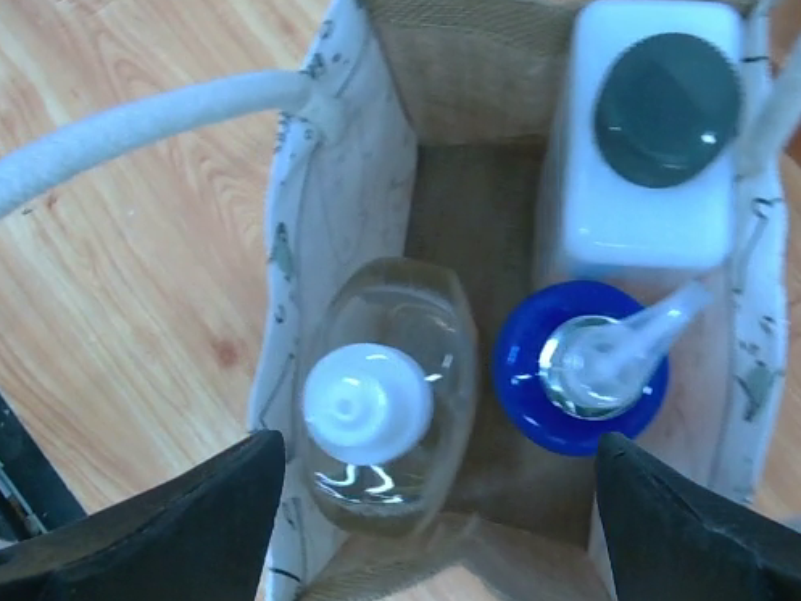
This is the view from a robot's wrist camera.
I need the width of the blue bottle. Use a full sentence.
A gripper closing on the blue bottle needs an opening of about 5.3 cm.

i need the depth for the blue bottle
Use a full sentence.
The camera's distance to the blue bottle comes out to 15.4 cm.

